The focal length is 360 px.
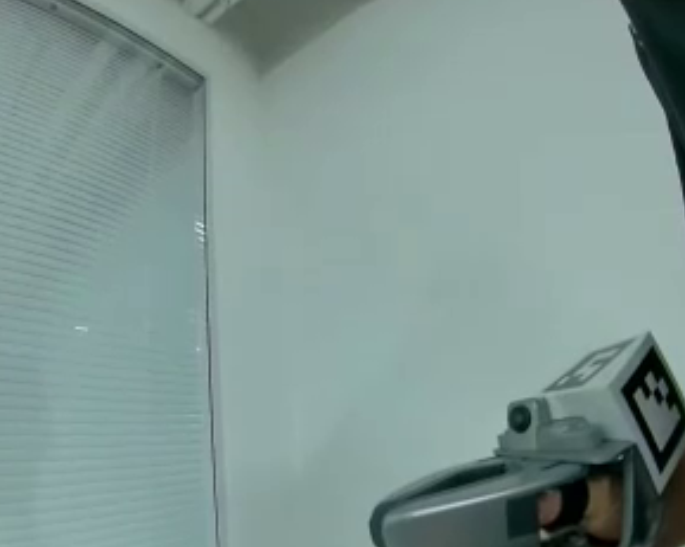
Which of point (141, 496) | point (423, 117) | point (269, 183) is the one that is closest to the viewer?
point (141, 496)

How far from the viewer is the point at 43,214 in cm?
57.4

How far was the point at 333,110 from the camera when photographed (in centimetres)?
115.4

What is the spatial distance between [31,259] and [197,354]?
1.423ft

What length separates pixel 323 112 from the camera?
3.843 feet

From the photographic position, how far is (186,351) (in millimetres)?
771

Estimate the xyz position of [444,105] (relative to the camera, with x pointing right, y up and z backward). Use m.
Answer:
(0.271, 0.438, -0.967)

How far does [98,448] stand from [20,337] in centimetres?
25.2

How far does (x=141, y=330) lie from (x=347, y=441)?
521mm

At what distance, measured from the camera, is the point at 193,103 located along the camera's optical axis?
3.887 ft

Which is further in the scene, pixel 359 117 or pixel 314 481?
pixel 359 117

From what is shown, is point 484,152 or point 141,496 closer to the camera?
point 141,496

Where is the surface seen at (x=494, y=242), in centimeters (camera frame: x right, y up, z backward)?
(31.1, 7.1, -76.8)

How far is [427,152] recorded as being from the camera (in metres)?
0.932

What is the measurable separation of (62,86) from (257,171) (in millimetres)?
652

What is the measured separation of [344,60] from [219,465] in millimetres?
1297

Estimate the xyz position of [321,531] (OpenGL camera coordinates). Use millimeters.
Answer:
(-19, -555, -651)

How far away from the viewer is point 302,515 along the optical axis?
2.260 feet

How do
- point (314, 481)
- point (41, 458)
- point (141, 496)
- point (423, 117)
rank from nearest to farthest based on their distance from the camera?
point (41, 458)
point (141, 496)
point (314, 481)
point (423, 117)

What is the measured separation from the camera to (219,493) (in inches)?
25.60

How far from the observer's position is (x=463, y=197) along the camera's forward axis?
84.2cm

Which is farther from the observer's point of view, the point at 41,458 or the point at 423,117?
the point at 423,117

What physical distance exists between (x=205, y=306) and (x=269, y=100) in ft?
2.871
